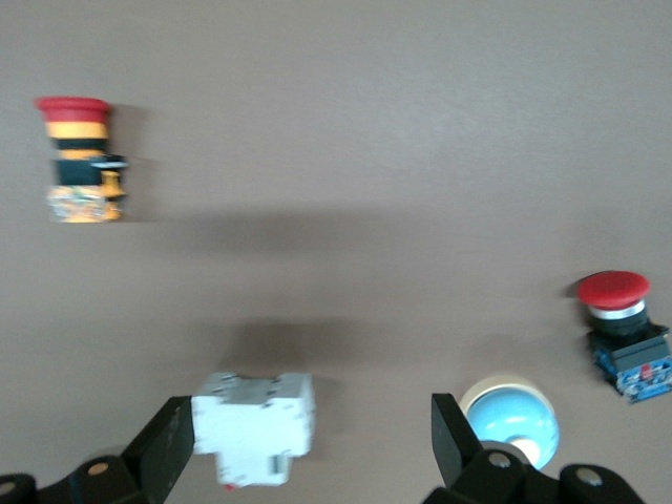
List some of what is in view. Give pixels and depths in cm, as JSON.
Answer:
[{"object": "white breaker", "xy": [254, 425], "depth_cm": 26.9}]

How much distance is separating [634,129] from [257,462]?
12.86 inches

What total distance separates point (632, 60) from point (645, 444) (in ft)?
0.866

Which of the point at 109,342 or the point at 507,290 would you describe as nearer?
the point at 507,290

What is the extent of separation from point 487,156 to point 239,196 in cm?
16.5

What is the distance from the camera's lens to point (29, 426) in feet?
1.060

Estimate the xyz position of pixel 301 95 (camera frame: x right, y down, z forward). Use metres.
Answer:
(-0.023, -0.102, 0.260)

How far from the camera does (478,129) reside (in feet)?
0.846

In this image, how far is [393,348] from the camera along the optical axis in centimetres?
29.0

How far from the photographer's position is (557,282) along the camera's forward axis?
274 millimetres

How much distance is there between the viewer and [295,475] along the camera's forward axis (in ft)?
1.038

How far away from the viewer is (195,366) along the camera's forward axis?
0.303 meters

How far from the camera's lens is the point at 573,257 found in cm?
26.9

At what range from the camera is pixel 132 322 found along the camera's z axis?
11.79 inches

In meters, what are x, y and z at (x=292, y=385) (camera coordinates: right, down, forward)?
(-0.032, 0.092, 0.282)

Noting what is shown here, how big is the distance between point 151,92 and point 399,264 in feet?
0.658

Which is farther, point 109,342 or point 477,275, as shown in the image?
point 109,342

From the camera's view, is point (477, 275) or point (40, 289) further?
point (40, 289)
